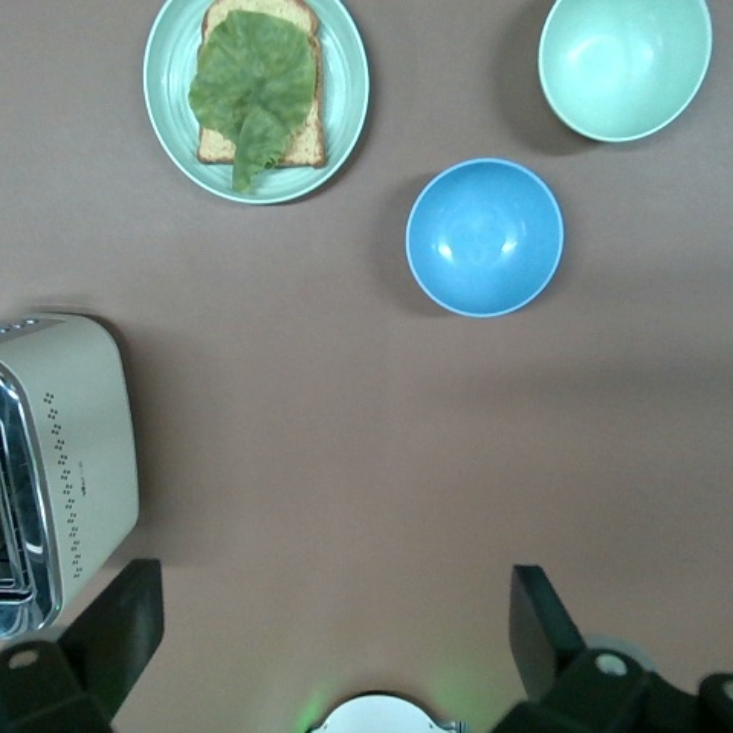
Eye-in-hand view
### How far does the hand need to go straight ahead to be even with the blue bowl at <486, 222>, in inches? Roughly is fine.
It's 16 in.

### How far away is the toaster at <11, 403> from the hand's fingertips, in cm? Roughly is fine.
It's 38 cm.

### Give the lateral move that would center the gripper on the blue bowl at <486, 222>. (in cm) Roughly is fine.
From here, 11 cm right.

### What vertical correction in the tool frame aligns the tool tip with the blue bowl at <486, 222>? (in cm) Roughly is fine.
You'd move 17 cm up.

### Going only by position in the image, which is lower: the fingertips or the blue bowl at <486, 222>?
The fingertips are lower in the image.

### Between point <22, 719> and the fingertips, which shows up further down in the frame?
Point <22, 719> is further down in the frame.

